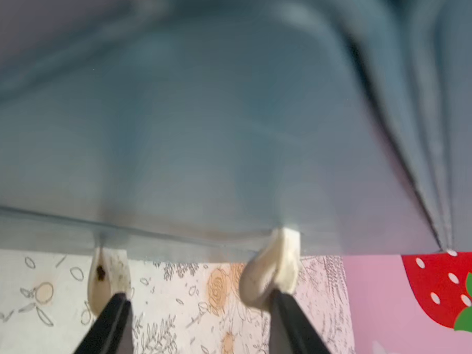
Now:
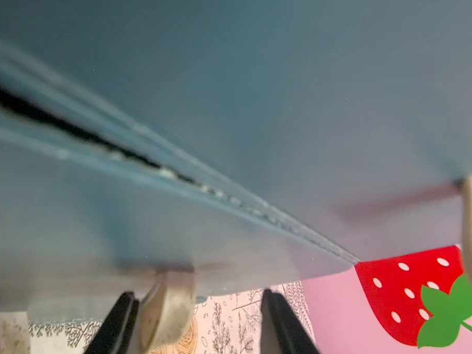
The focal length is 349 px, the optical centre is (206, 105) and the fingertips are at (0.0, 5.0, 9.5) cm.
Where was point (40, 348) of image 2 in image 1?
[140, 280]
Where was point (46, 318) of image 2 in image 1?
[144, 257]
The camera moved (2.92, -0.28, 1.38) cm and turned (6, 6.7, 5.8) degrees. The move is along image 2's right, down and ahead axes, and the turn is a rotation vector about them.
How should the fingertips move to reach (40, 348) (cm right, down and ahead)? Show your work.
In image 1: (140, 280)
Lens distortion: small
Without the rotation = (140, 280) rotated by (-6, -6.7, -5.8) degrees = (113, 343)
Disparity in x = 113 - 40 = 73 px
Pixels from centre = 113 - 206 = -93 px
Depth = (focal length * move right - pixels from centre * move ahead) / disparity = (349 * 2.92 - (-93) * 1.38) / 73 = (1019.08 - (-128.34)) / 73 = 1147.42 / 73 = 15.7 cm
Right of the camera ≈ -7.5 cm
Down from the camera ≈ 10.1 cm
Offset = (right, down, depth) - fingertips = (-7.5, 10.1, 15.7) - (0.0, 5.0, 9.5) = (-7.5, 5.1, 6.2) cm
Between the fingers? no
